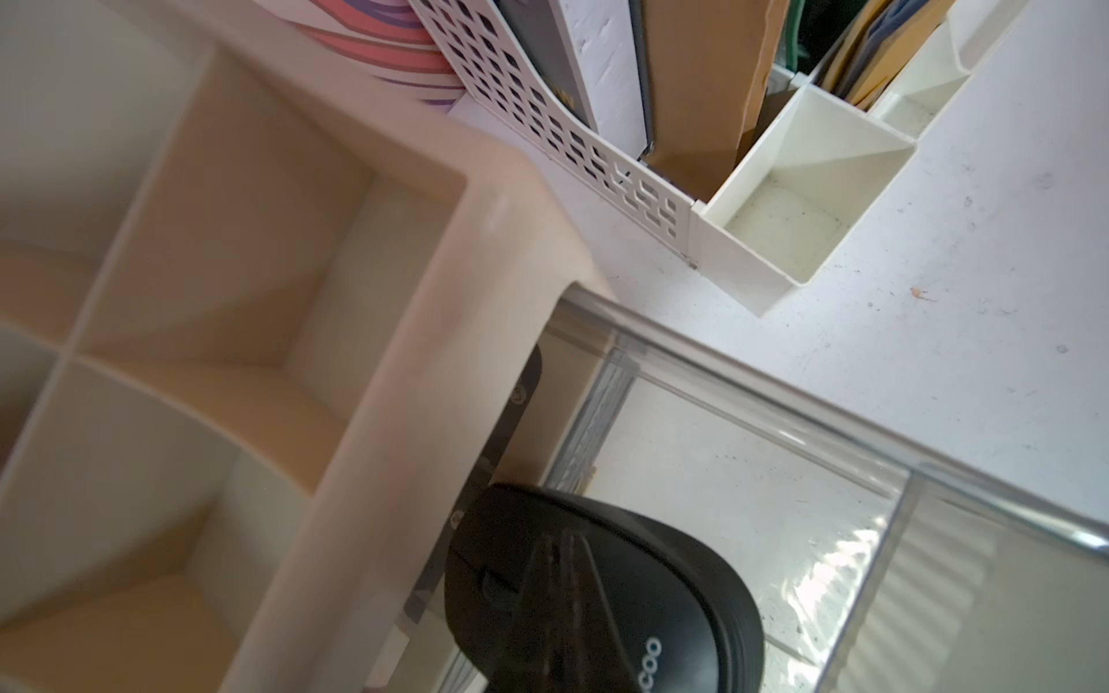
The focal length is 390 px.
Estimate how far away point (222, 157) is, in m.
0.066
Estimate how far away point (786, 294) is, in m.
0.211
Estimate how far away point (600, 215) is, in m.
0.323
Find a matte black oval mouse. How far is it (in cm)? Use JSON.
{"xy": [667, 604], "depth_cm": 10.0}
